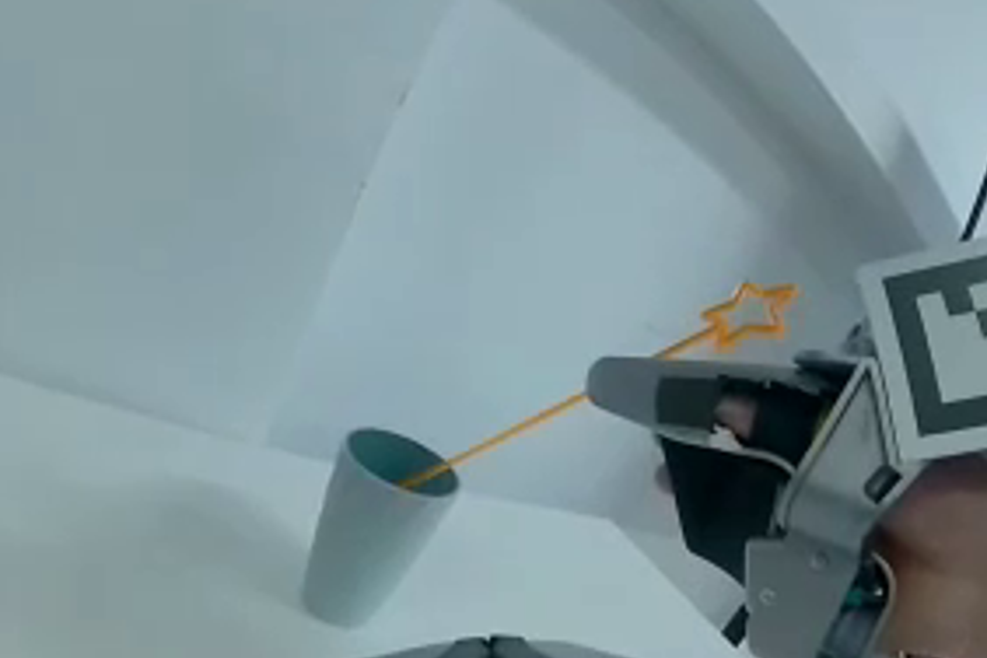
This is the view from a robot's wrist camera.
**how wide would u say the cup is
Round it. Answer in a sentence.**
From the image, the width of the cup is estimated at 7 centimeters.

**Please estimate the real-world length of the cup, taking its longest visible dimension. Round it. Answer in a sentence.**
In real life, the cup is about 13 centimeters long.

